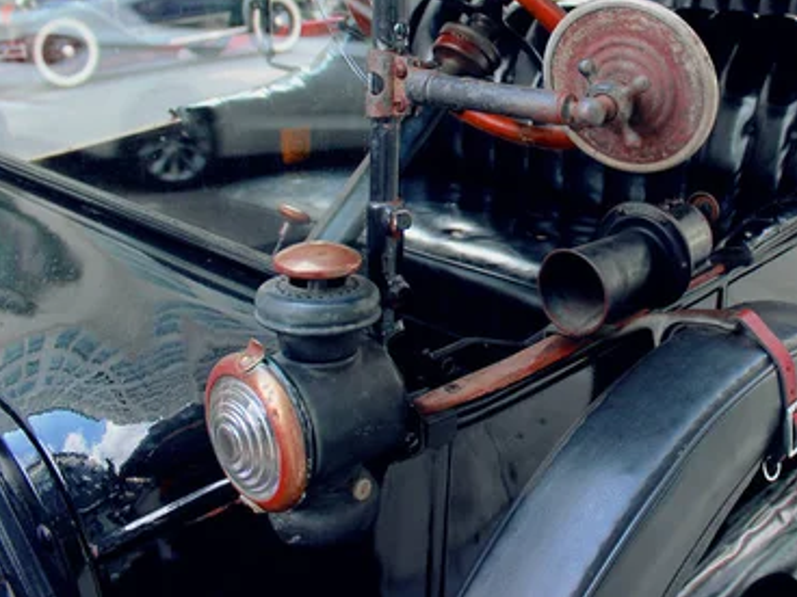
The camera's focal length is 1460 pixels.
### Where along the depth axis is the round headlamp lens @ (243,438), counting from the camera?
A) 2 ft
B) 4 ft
B)

